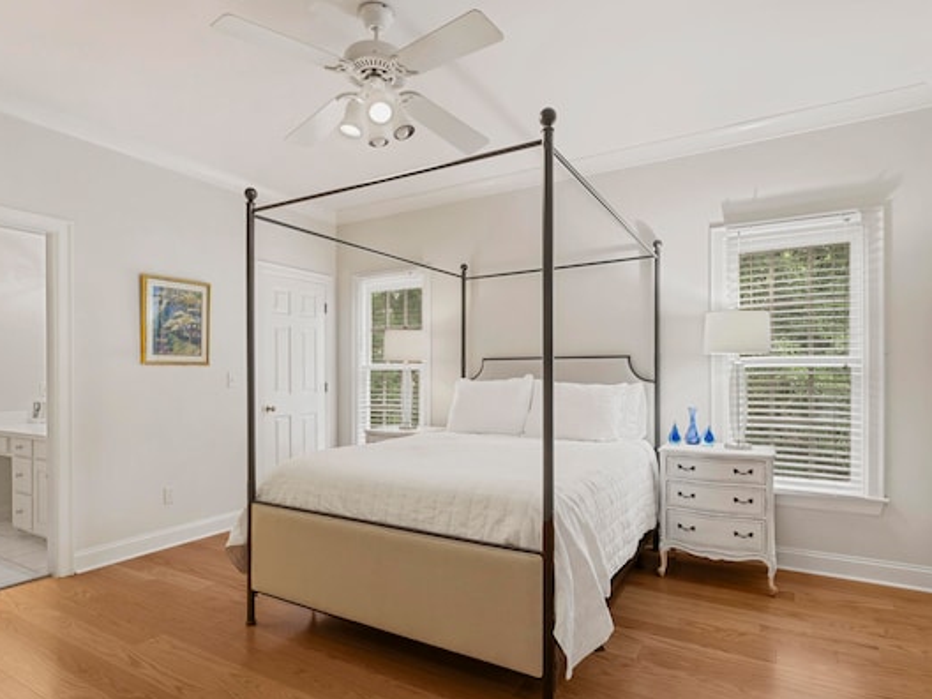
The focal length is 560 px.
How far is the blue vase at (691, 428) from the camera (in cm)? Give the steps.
Opposite edges: (692, 406), (692, 445)
Actual size ≈ 23.9 cm
Size in pixels = 445 - 406 = 39 px
Depth = focal length × actual size / size in pixels = 560 × 23.9 / 39 = 343.2 cm
